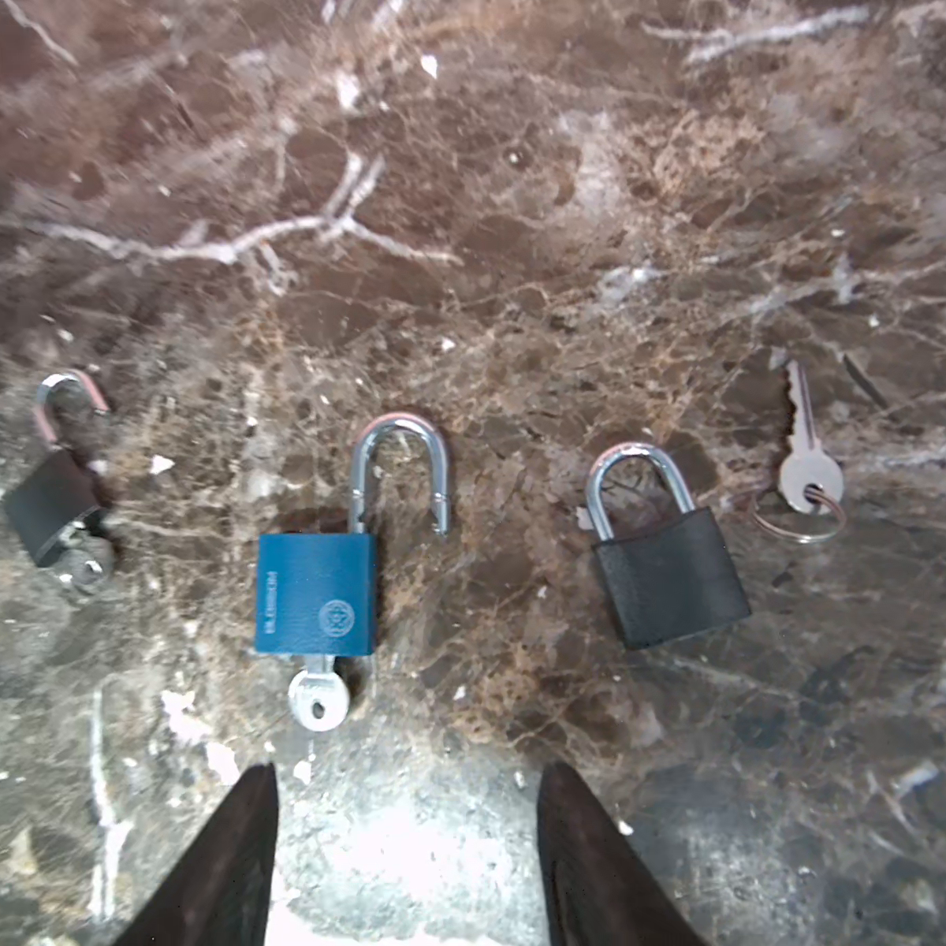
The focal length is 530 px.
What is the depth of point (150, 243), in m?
0.21
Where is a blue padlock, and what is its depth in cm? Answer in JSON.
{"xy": [315, 594], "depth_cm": 16.0}
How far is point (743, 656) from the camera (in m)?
0.14
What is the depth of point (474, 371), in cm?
17.0
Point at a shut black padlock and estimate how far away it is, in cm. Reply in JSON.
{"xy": [668, 574], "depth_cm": 13.8}
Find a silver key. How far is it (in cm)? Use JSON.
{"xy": [319, 700], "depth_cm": 16.2}
